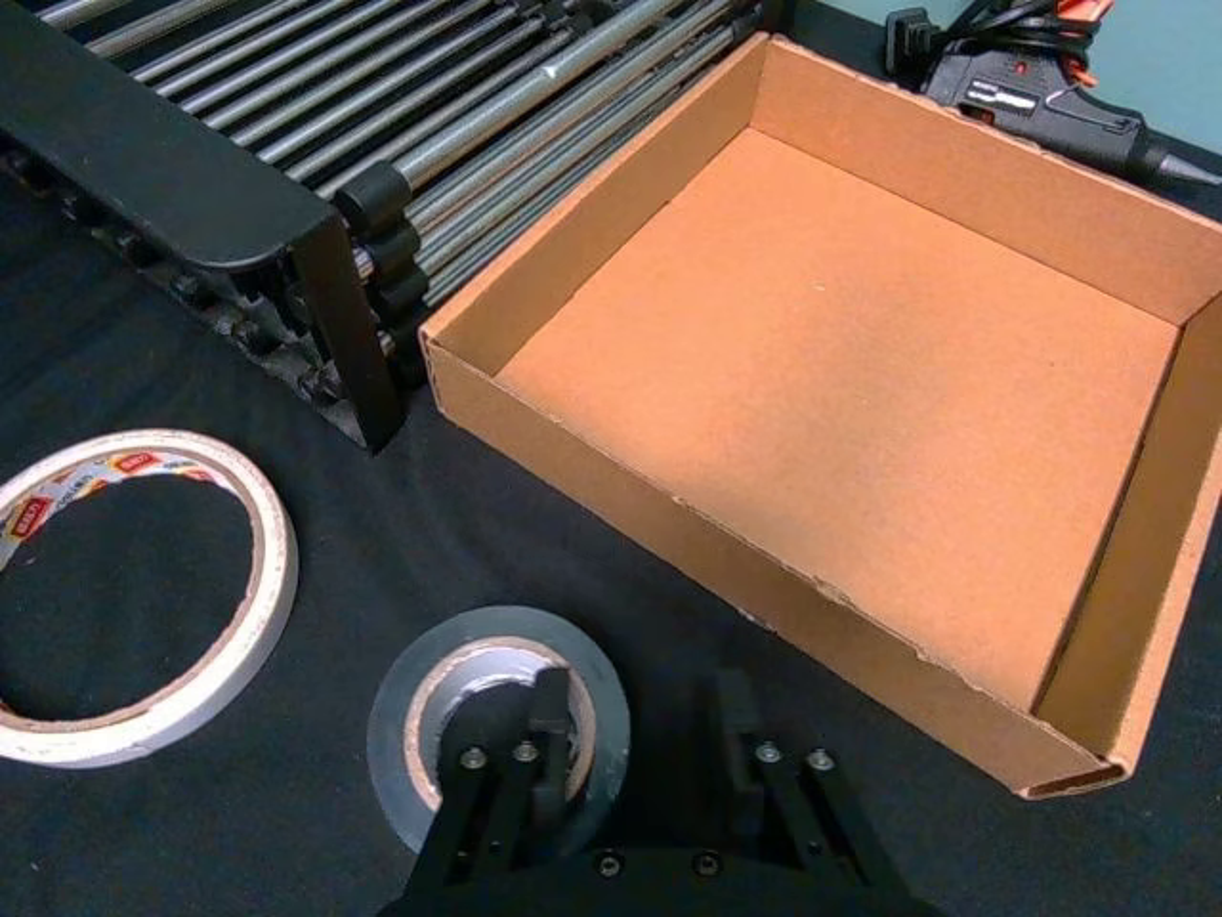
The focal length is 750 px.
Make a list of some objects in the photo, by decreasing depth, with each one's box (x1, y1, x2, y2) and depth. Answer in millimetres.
- black roller conveyor: [0, 0, 766, 449], 288 mm
- brown cardboard box: [422, 36, 1222, 799], 257 mm
- white tape roll: [0, 430, 298, 768], 218 mm
- gray tape roll: [367, 606, 630, 854], 191 mm

